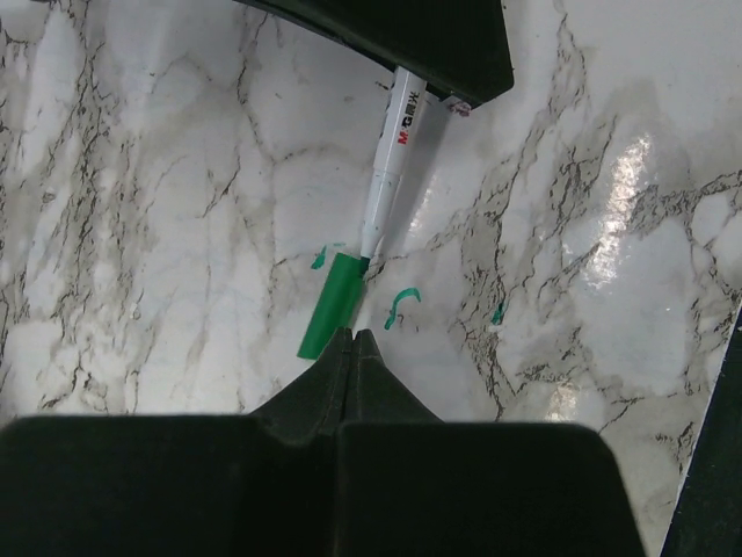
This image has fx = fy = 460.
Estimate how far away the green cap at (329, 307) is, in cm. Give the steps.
Actual size ≈ 1.3 cm
Edges: (318, 303), (351, 316)
Apparent size = √((351 - 318)² + (316 - 303)²) = 35 px
Depth = focal length × actual size / apparent size = 460 × 1.3 / 35 = 17.1 cm
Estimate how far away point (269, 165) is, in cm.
18.2
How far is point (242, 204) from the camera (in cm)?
18.3
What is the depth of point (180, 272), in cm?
18.8
